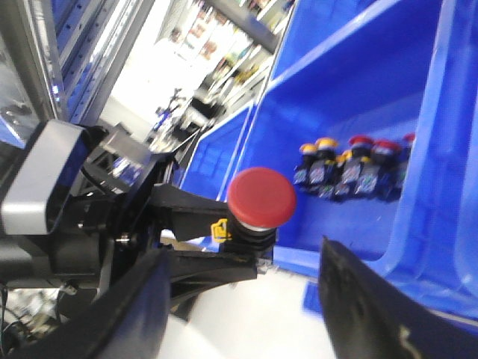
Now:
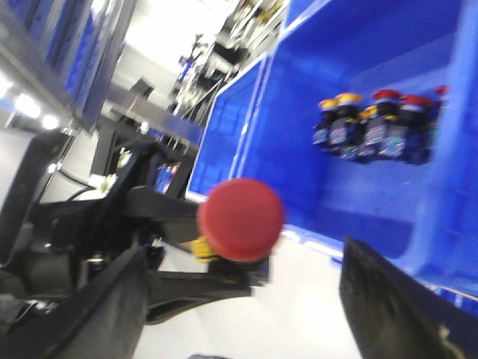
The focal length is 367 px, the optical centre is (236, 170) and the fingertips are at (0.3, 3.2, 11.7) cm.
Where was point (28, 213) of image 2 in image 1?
[69, 196]
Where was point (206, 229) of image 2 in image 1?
[232, 201]
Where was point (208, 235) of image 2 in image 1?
[233, 206]
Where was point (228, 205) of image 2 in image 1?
[251, 184]
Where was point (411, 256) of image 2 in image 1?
[384, 259]
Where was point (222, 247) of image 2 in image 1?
[246, 216]
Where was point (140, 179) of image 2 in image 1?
[158, 180]
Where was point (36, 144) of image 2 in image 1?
[84, 135]
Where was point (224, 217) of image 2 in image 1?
[248, 192]
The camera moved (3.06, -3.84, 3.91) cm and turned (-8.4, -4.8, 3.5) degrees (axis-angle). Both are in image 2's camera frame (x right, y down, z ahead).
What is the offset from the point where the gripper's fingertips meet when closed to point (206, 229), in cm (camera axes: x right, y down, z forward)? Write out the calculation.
Same point in image 1: (232, 201)
Lens distortion: small
Corrected for the turn = (232, 201) rotated by (8.4, 4.8, -3.5) degrees = (263, 146)
Shift in y = 146 − 229 = -83 px
Pixels from centre = 146 − 170 = -24 px
Depth = (focal length × move down − pixels from centre × move ahead) ÷ shift = (367 × (-3.84) − (-24) × 3.91) ÷ (-83) = (-1409.28 − (-93.84)) ÷ (-83) = -1315.44 ÷ (-83) = 15.8 cm
Right of the camera = (x − centre x) × depth ÷ focal length = (206 − 236) × 15.8 ÷ 367 = -1.3 cm
Down from the camera = (y − centre y) × depth ÷ focal length = (229 − 170) × 15.8 ÷ 367 = 2.5 cm
From the fingertips = (right, down, depth) − fingertips = (-1.3, 2.5, 15.8) − (0.3, 3.2, 11.7) = (-1.6, -0.7, 4.1) cm
Between the fingers? no
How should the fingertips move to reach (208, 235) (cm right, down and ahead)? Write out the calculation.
Same point in image 1: (233, 206)
Lens distortion: small
Corrected for the turn = (233, 206) rotated by (8.4, 4.8, -3.5) degrees = (264, 151)
Shift in y = 151 − 235 = -84 px
Pixels from centre = 151 − 170 = -19 px
Depth = (focal length × move down − pixels from centre × move ahead) ÷ shift = (367 × (-3.84) − (-19) × 3.91) ÷ (-84) = (-1409.28 − (-74.29)) ÷ (-84) = -1334.99 ÷ (-84) = 15.9 cm
Right of the camera = (x − centre x) × depth ÷ focal length = (208 − 236) × 15.9 ÷ 367 = -1.2 cm
Down from the camera = (y − centre y) × depth ÷ focal length = (235 − 170) × 15.9 ÷ 367 = 2.8 cm
From the fingertips = (right, down, depth) − fingertips = (-1.2, 2.8, 15.9) − (0.3, 3.2, 11.7) = (-1.5, -0.4, 4.2) cm
Between the fingers? no
